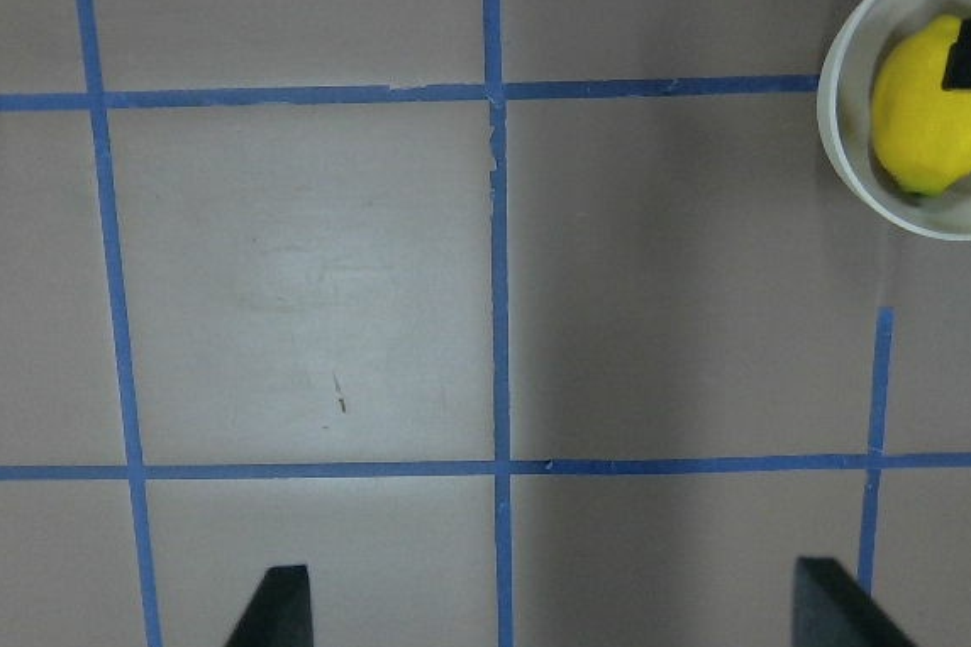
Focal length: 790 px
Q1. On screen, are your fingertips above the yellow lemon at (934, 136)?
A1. No.

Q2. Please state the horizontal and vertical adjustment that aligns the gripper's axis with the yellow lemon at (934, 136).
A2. Move 22.2 cm right and 11.2 cm up.

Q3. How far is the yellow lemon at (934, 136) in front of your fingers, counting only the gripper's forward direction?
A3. Estimated 27.0 cm.

